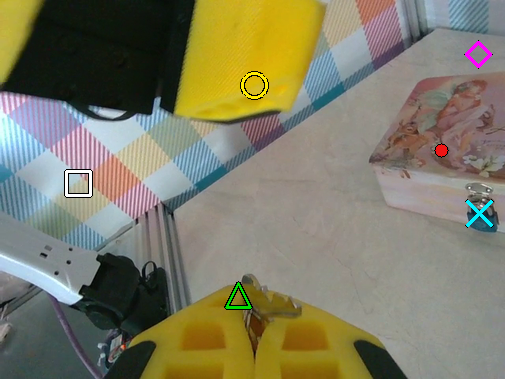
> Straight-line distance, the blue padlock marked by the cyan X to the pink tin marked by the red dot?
It's about 0.077 m.
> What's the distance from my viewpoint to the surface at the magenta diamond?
0.545 m from the camera.
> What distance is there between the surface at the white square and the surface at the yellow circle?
Looks like 0.701 m.
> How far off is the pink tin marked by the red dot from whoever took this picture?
Depth: 0.346 m.
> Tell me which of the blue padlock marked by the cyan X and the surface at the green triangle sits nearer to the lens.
The surface at the green triangle, I think.
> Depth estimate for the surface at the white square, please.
Roughly 0.672 m from the viewpoint.
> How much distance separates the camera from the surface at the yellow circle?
Looks like 0.079 m.
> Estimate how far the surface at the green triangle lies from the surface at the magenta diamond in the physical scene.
It comes to 0.673 m.
